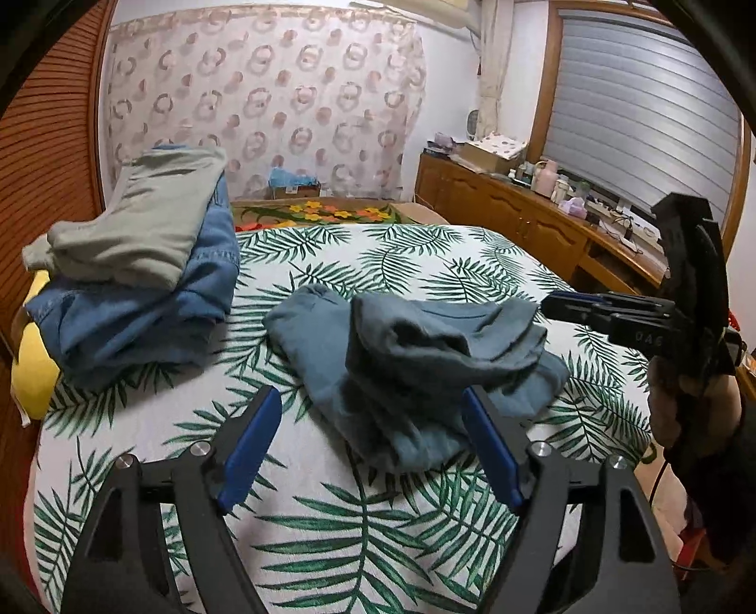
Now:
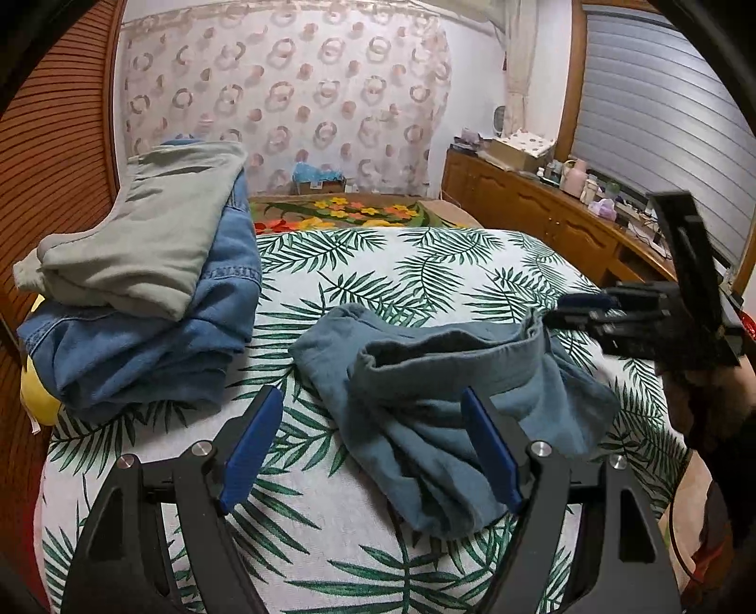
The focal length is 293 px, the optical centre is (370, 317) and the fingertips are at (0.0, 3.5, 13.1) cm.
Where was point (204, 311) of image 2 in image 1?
[192, 284]
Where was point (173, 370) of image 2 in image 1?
[165, 334]
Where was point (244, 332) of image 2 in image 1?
[224, 304]
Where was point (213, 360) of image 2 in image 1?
[198, 326]
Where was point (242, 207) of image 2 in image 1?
[223, 203]
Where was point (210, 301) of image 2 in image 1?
[197, 276]
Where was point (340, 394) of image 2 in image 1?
[305, 355]
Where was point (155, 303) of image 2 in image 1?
[154, 274]
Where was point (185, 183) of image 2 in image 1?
[174, 183]
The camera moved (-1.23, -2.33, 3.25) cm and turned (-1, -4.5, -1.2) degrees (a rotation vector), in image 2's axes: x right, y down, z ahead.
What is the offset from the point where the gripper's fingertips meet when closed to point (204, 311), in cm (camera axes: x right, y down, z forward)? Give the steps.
In image 1: (192, 284)
Lens distortion: too large to triangulate
Depth by eye ≈ 13.9 cm
Right of the camera ≈ -8.9 cm
Down from the camera ≈ -0.3 cm
Offset = (right, down, depth) - fingertips = (-8.9, -0.3, 13.9) - (0.0, 3.5, 13.1) = (-8.9, -3.8, 0.8) cm
Between the fingers? no
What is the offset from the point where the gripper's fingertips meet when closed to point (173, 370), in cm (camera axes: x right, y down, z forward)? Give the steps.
In image 1: (165, 334)
Lens distortion: too large to triangulate
Depth by eye ≈ 13.2 cm
Right of the camera ≈ -10.8 cm
Down from the camera ≈ 2.9 cm
Offset = (right, down, depth) - fingertips = (-10.8, 2.9, 13.2) - (0.0, 3.5, 13.1) = (-10.8, -0.6, 0.1) cm
Between the fingers? no
